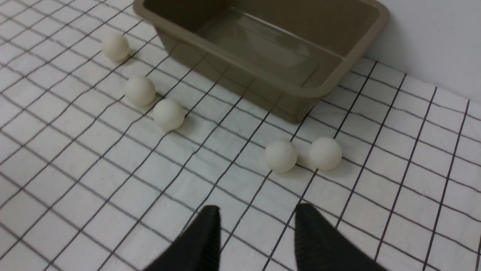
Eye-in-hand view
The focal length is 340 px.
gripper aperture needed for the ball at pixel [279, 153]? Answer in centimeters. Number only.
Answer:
3.8
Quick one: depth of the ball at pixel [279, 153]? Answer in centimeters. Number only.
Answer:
39.5
